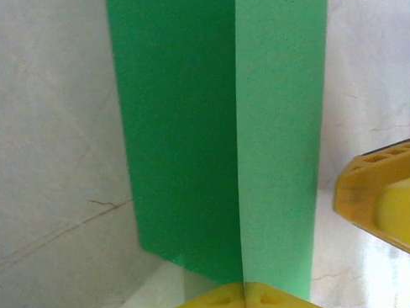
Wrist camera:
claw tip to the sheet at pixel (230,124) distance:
51 mm
